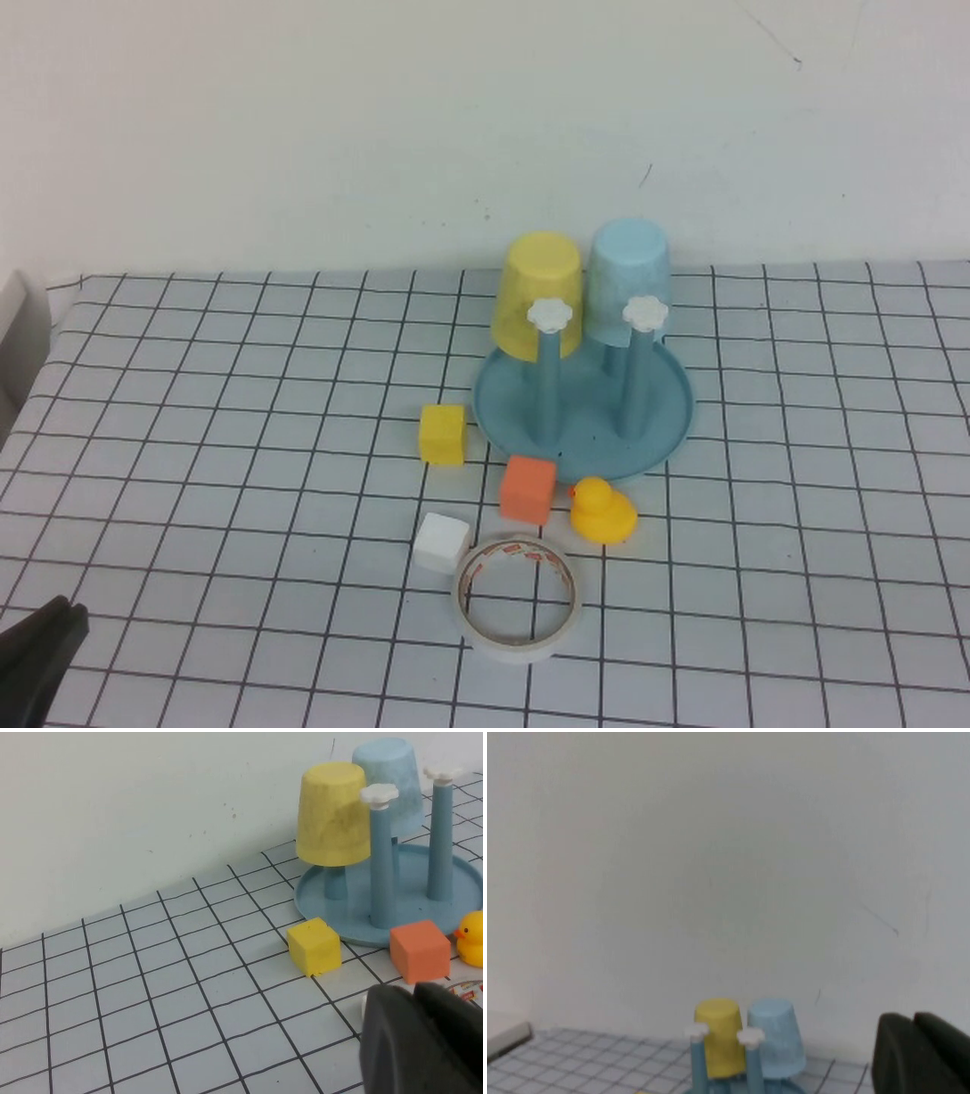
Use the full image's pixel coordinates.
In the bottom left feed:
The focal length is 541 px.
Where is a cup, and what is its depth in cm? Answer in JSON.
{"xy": [389, 773], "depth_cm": 51.8}
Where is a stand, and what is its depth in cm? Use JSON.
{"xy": [412, 890], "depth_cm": 56.4}
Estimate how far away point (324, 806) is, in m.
0.507
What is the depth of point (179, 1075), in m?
0.418
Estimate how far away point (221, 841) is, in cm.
67.6
